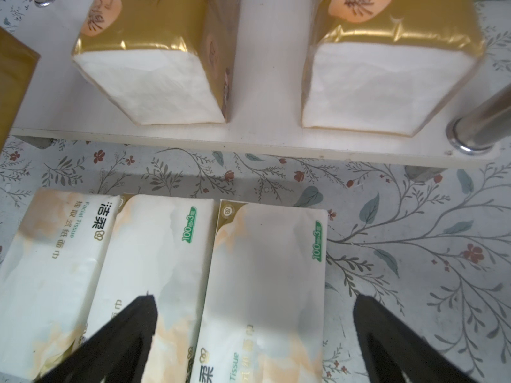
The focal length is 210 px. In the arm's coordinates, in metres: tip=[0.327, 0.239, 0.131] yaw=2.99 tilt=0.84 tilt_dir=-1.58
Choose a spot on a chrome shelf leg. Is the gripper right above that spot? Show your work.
Chrome shelf leg: pixel (498, 109)
Where the gripper would land: (268, 298)
Offset right in the image ≈ 0.145 m
Offset up in the image ≈ 0.102 m
Image right, in the arm's axes = (cos(yaw), sin(yaw)) = (cos(2.99), sin(2.99)) = (-0.989, 0.151)
Image up, in the arm's axes = (-sin(yaw), cos(yaw)) = (-0.151, -0.989)
Move = offset right × image right + offset up × image up = 0.145 × (-0.989, 0.151) + 0.102 × (-0.151, -0.989) = (-0.159, -0.079) m
Goal = tip + move = (0.327, 0.239) + (-0.159, -0.079) = (0.168, 0.160) m
Length of the move = √((-0.159)² + (-0.079)²) = 0.178 m
Lined up (within 0.02 m)? 0.178 ≥ 0.02, so no
